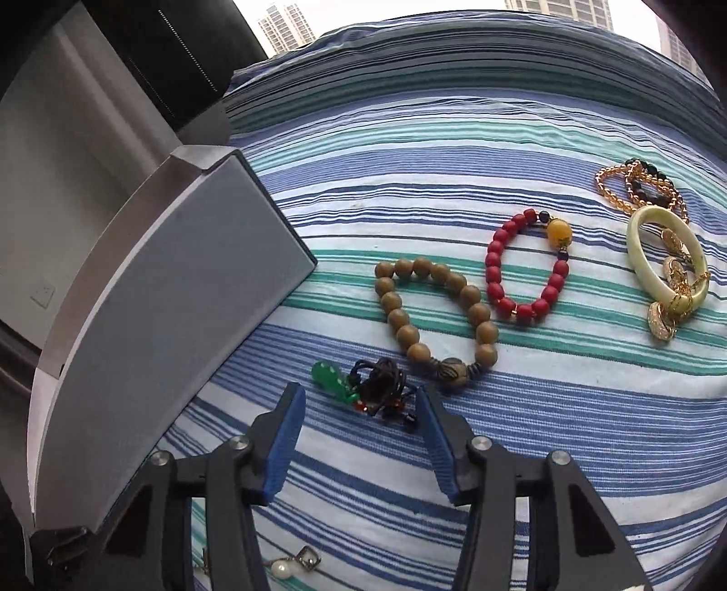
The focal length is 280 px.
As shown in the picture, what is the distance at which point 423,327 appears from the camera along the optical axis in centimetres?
14.7

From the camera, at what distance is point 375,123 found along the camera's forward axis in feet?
0.97

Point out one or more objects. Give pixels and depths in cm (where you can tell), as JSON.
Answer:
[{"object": "box wall", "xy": [159, 318], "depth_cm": 12.3}, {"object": "dark cord", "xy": [364, 387]}, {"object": "brown bead bracelet", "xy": [432, 318]}, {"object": "pale bangle", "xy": [666, 264]}, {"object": "red bead bracelet", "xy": [527, 268]}]

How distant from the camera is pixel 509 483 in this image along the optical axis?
0.06 m

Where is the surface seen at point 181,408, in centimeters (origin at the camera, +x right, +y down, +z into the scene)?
(-13.1, 6.8, 16.2)

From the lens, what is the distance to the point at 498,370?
4.83 inches

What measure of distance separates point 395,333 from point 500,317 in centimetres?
5.8

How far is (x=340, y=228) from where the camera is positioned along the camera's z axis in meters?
0.21

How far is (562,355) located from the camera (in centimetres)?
11.2

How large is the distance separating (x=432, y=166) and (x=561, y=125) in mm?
177

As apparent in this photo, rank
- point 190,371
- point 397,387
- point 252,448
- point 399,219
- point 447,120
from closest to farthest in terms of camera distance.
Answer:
1. point 252,448
2. point 397,387
3. point 190,371
4. point 399,219
5. point 447,120

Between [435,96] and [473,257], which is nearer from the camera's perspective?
[473,257]

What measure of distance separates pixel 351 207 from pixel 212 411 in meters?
0.19

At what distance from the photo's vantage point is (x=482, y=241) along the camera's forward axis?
6.29 inches

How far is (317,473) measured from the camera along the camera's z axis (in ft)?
0.41

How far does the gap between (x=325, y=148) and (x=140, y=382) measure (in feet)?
1.02

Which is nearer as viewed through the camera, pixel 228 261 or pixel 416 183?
pixel 228 261

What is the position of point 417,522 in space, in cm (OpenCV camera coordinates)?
(2.5, 9.5, 10.0)
